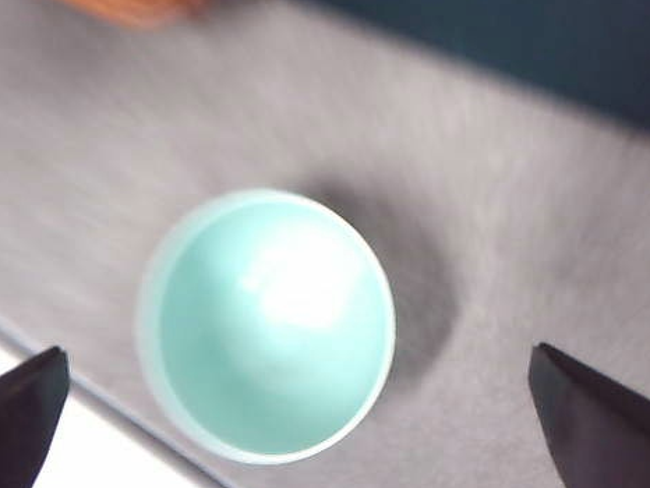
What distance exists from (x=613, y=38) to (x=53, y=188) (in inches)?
12.77

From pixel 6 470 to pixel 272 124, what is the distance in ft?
0.894

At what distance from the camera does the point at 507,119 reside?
12.59 inches

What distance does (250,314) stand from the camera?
1.111 ft

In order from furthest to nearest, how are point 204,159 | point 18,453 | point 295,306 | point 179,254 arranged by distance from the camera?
point 204,159 > point 295,306 > point 179,254 > point 18,453

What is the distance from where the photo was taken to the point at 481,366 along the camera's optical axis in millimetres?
313

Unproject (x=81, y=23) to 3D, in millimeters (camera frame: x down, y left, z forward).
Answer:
(-141, 155, 390)

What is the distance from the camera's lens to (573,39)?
1.017ft

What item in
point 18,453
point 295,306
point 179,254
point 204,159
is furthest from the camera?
point 204,159

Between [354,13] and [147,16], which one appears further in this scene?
[354,13]

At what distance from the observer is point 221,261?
0.324m

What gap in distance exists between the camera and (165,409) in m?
0.354

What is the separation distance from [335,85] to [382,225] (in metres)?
0.083

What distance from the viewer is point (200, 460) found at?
347 mm

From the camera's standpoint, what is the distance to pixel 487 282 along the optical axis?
31.6 centimetres

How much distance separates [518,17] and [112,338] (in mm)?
283

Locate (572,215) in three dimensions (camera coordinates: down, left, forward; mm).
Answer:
(-14, -119, 308)

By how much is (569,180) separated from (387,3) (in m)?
0.133

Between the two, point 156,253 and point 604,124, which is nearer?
point 604,124

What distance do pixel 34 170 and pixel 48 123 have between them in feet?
0.103

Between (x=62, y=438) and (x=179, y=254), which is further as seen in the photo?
(x=62, y=438)

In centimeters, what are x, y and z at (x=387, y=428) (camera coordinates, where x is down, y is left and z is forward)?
(9.2, -3.1, 32.2)

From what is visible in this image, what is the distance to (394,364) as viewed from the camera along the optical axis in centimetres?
32.4
